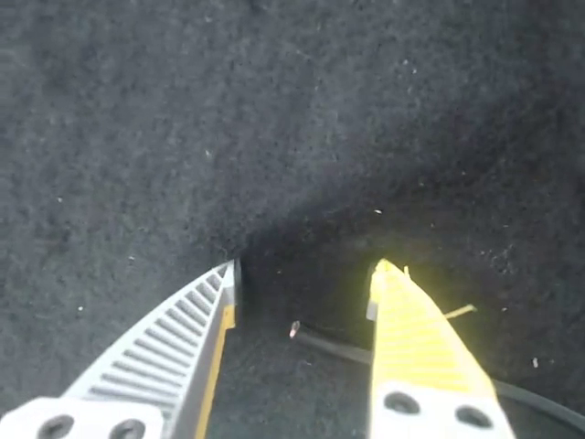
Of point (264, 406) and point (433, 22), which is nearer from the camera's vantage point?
point (433, 22)

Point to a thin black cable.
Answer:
(333,346)

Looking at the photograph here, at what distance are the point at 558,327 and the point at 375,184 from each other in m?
0.071

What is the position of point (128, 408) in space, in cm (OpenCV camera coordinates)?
(-2.6, 3.3, 7.0)

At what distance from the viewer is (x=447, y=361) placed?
8.4 centimetres

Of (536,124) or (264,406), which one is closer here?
(536,124)

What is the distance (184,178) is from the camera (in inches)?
4.49

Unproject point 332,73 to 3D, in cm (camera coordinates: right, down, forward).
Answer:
(1.3, -3.6, 10.7)

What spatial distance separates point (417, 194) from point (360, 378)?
0.059 meters

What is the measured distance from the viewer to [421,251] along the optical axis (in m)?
0.118

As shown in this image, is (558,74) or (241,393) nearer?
(558,74)

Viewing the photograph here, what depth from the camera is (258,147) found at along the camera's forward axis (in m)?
0.112

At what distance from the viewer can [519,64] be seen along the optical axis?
106 mm

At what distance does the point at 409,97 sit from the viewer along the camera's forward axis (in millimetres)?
109

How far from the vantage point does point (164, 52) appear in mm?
107

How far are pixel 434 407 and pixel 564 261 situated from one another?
75 millimetres

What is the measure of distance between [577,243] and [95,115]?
0.137m

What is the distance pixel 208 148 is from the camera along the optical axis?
112 millimetres
